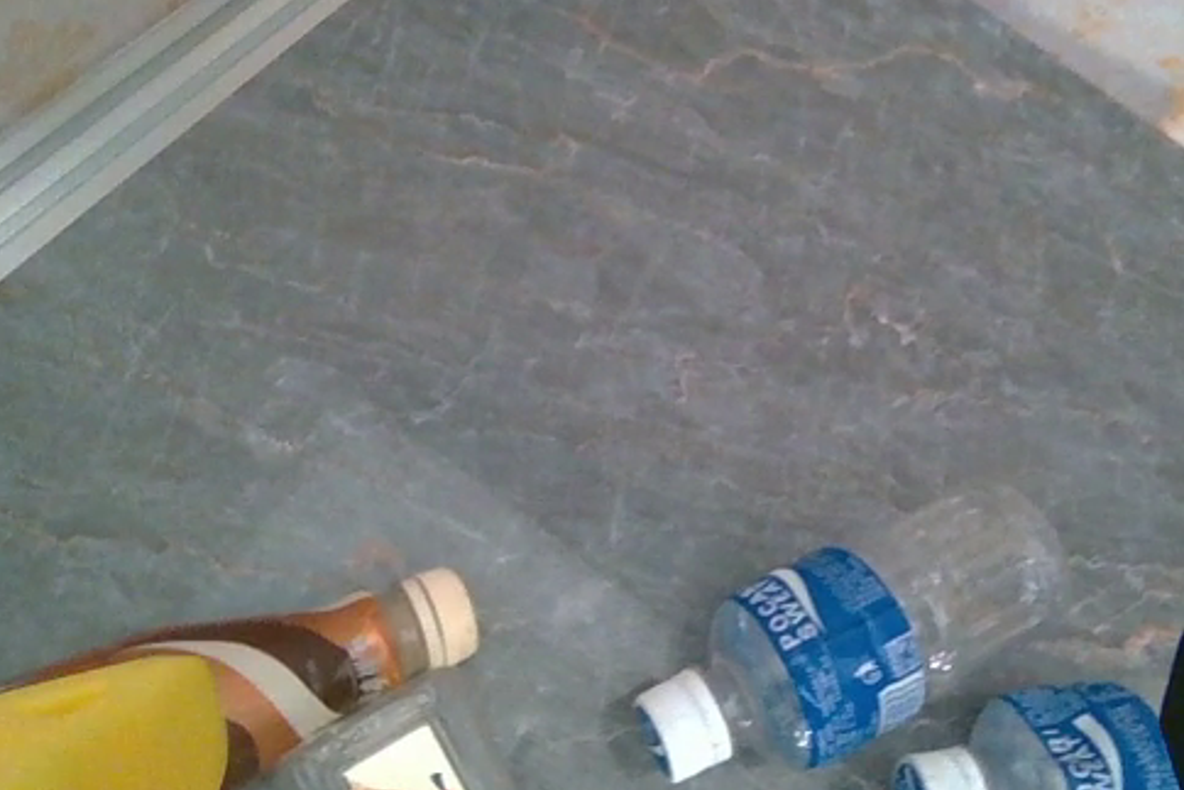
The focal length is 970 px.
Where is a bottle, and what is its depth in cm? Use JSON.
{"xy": [832, 646], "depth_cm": 30.9}
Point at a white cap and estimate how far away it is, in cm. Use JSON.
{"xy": [686, 732], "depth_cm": 30.4}
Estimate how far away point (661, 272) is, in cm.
42.3
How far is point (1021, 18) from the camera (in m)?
0.540
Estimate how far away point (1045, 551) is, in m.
0.343
